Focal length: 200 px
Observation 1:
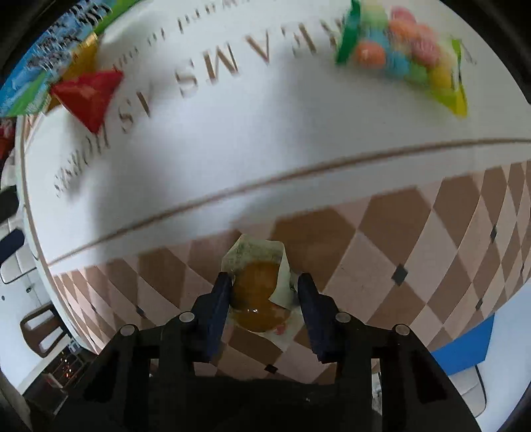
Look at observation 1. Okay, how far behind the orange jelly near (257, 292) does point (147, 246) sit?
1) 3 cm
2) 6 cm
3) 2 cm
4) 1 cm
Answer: 1) 3 cm
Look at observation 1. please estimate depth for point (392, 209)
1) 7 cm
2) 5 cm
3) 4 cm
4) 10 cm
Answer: 4) 10 cm
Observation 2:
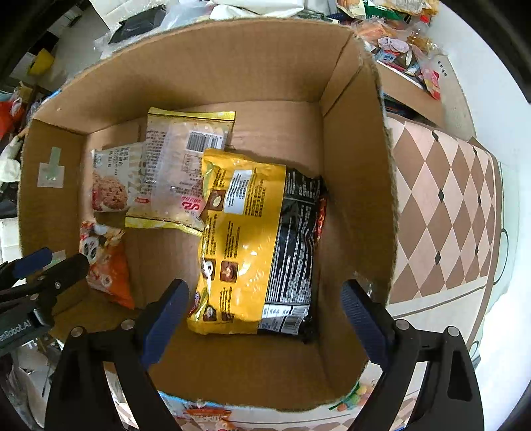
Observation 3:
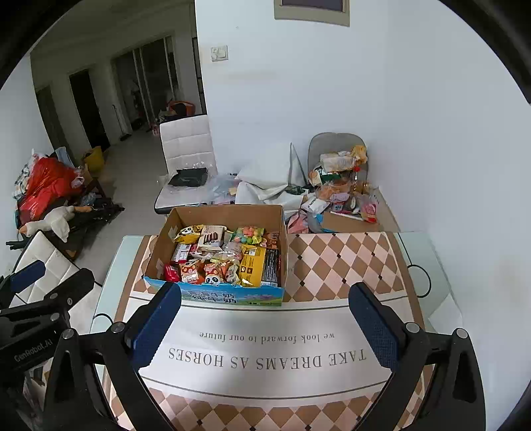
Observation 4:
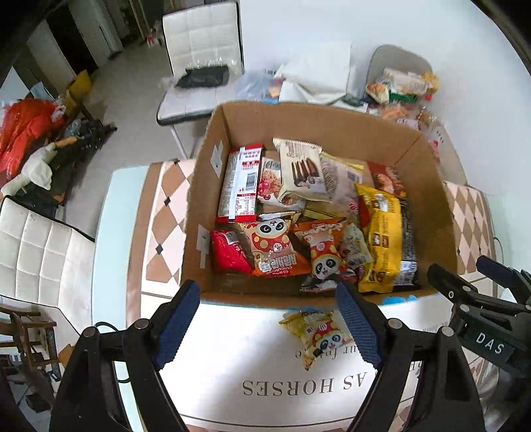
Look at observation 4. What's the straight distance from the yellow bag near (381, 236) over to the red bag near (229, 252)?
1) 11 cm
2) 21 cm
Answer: 2) 21 cm
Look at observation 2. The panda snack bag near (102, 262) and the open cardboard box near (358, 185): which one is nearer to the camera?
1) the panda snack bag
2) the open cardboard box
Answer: 2) the open cardboard box
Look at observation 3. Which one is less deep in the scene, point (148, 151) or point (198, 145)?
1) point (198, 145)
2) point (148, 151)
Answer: 1) point (198, 145)
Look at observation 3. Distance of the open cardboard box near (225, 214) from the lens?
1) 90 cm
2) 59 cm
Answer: 2) 59 cm
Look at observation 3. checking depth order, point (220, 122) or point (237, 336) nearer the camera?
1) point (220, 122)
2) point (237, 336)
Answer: 2) point (237, 336)
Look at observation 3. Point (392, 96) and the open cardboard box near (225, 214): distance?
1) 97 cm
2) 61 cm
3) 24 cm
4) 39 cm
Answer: 1) 97 cm
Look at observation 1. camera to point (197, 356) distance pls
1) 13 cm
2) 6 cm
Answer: 2) 6 cm
